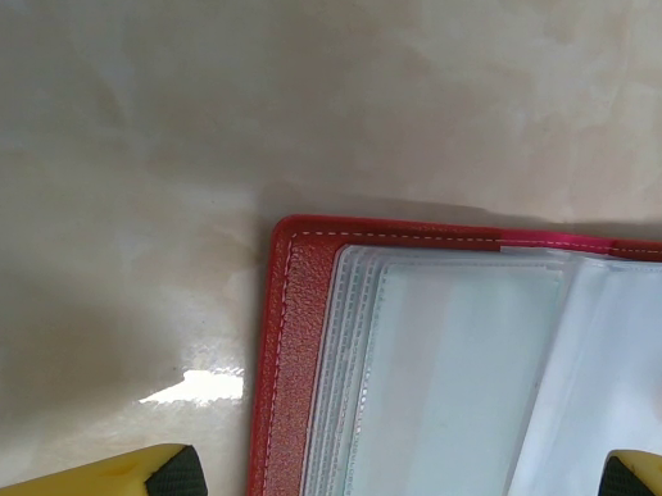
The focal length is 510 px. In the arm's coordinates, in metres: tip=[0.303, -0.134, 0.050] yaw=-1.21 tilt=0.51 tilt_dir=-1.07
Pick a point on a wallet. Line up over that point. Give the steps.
Wallet: at (457, 373)
Where the gripper would land: (343, 397)
Gap right in the picture ≈ 0.030 m
Gap up in the picture ≈ -0.001 m
Picture right, in the arm's axes = (cos(yaw), sin(yaw)) = (cos(-1.21), sin(-1.21)) = (0.353, -0.936)
Picture up, in the arm's axes = (-sin(yaw), cos(yaw)) = (0.936, 0.353)
Move = gap right · picture right + gap up · picture up = 0.030 · (0.353, -0.936) + (-0.001) · (0.936, 0.353) = (0.010, -0.028) m
New position = tip + move = (0.303, -0.134) + (0.010, -0.028) = (0.313, -0.162) m
Length of the move = √(0.010² + (-0.028)²) = 0.030 m
Already lined up (within 0.02 m)? 0.030 ≥ 0.02, so no
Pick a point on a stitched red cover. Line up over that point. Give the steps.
Stitched red cover: at (305, 244)
Where the gripper would land: (343, 397)
Gap right in the picture ≈ -0.005 m
Gap up in the picture ≈ 0.037 m
Picture right, in the arm's axes = (cos(yaw), sin(yaw)) = (cos(-1.21), sin(-1.21)) = (0.353, -0.936)
Picture up, in the arm's axes = (-sin(yaw), cos(yaw)) = (0.936, 0.353)
Move = gap right · picture right + gap up · picture up = -0.005 · (0.353, -0.936) + 0.037 · (0.936, 0.353) = (0.033, 0.018) m
New position = tip + move = (0.303, -0.134) + (0.033, 0.018) = (0.336, -0.116) m
Length of the move = √(0.033² + 0.018²) = 0.038 m
Already lined up (within 0.02 m)? 0.038 ≥ 0.02, so no
